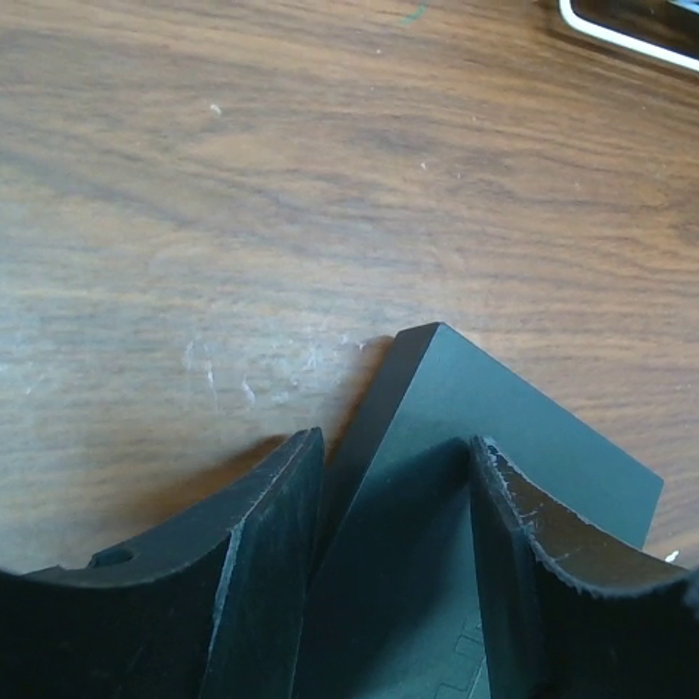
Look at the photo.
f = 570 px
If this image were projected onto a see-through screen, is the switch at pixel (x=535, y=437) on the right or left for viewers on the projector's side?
right
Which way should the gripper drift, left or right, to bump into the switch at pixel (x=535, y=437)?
right
